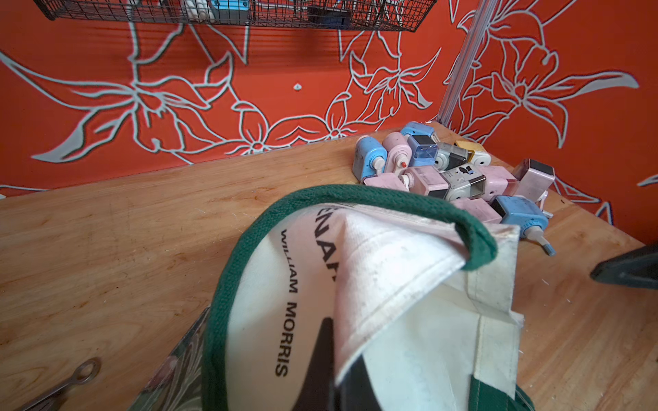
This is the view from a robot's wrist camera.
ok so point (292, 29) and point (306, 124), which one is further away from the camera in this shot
point (306, 124)
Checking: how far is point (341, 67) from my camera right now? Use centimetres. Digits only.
58.9
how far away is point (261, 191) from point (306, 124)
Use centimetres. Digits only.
24.7
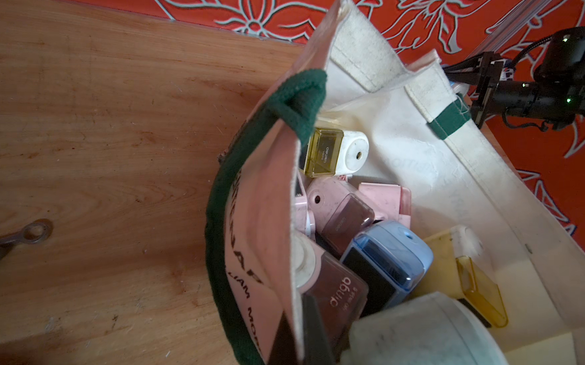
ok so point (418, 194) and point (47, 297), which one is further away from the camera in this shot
point (418, 194)
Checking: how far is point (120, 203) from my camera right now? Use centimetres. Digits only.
26.2
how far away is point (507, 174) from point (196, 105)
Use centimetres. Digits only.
42.2
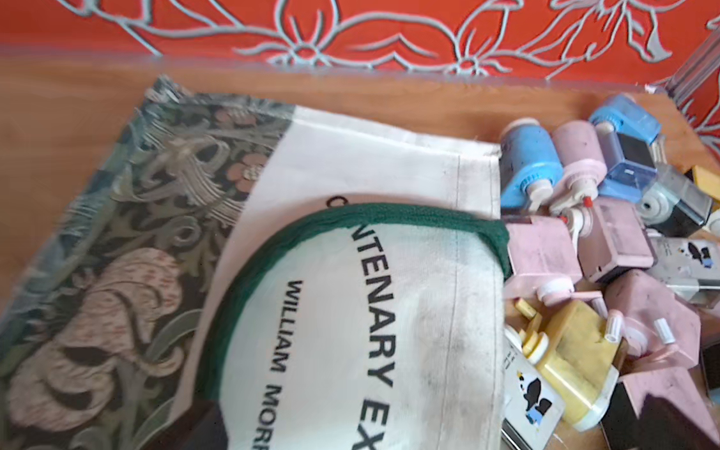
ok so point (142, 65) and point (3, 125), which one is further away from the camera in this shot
point (142, 65)
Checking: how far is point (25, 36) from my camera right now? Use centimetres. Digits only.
45.2
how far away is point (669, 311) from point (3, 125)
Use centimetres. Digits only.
61.4
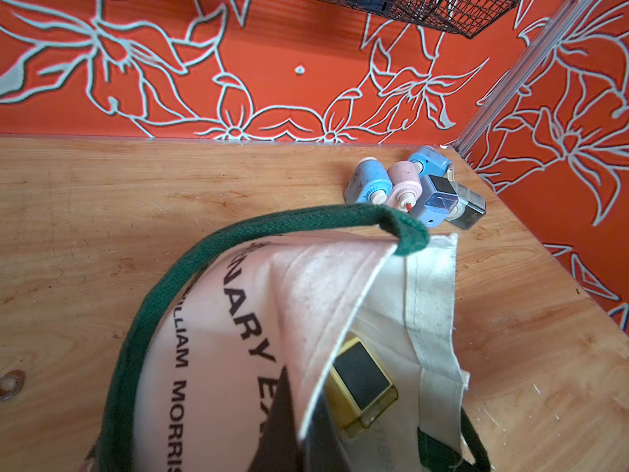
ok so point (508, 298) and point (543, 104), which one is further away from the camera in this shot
point (543, 104)
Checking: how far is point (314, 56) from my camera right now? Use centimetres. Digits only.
48.1
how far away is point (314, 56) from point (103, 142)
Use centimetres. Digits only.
39.9
